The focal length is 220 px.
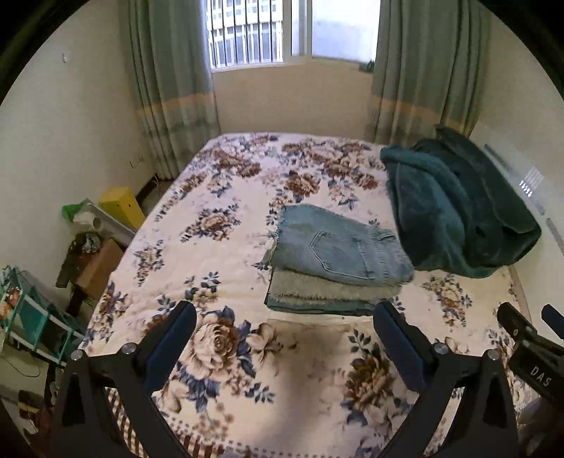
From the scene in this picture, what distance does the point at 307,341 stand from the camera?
1.523 feet

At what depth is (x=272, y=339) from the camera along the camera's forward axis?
18.43 inches

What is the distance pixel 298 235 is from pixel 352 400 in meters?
0.386

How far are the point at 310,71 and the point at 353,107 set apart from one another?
1.458 ft

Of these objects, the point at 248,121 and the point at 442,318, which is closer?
the point at 442,318

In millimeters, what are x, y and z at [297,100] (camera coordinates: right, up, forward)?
(132, 1121, 1523)

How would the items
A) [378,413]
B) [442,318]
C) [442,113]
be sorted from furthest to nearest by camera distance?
[442,113] → [442,318] → [378,413]

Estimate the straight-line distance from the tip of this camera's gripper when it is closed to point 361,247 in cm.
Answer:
33.7

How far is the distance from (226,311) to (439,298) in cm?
61.6

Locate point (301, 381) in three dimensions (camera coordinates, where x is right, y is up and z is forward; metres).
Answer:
(0.043, -0.311, 0.401)

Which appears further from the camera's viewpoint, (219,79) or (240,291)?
(219,79)

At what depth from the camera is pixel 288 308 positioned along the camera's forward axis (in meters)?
0.457

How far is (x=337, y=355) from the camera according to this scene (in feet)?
1.441

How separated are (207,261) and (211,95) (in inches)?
64.49

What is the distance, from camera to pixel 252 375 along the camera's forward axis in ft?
1.341

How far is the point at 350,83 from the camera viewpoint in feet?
4.222

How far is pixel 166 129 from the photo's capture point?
1607mm

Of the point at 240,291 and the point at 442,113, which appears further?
the point at 442,113

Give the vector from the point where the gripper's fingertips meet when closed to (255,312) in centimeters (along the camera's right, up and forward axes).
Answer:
(-6.4, -14.8, 38.3)

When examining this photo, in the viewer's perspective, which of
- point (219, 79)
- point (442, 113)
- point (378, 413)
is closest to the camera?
point (378, 413)

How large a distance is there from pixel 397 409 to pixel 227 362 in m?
0.414

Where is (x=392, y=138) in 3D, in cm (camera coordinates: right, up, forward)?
(84.8, 75.4, 138.6)

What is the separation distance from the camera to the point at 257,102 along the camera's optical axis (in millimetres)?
1613

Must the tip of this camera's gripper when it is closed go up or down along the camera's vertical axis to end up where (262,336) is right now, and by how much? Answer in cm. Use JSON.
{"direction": "down", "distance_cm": 19.4}

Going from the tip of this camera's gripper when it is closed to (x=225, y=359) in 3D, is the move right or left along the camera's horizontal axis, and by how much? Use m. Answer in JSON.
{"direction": "left", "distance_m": 0.128}

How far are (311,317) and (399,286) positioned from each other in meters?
0.222

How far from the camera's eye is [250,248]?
657 millimetres
